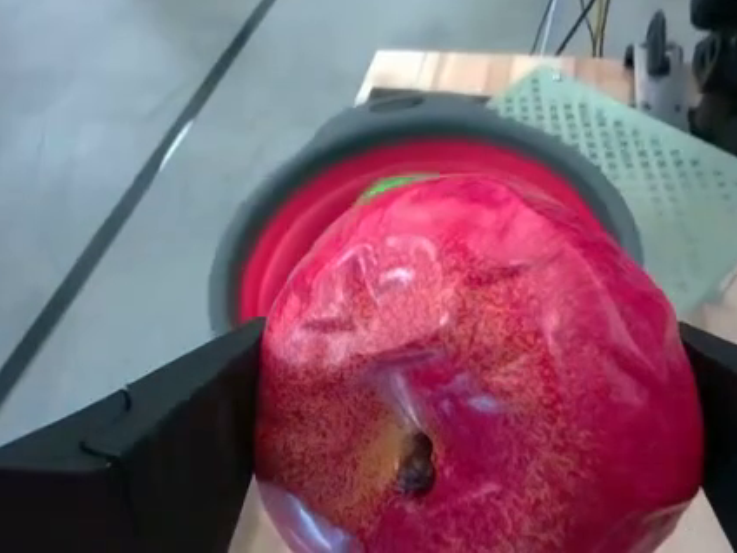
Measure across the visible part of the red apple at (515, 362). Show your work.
True size ~ 6.6 cm
Edges: (263, 362), (687, 362)
Size in pixels = 687 - 263 = 424 px
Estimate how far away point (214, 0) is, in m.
2.663
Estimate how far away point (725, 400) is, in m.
0.085
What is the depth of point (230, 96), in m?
2.196
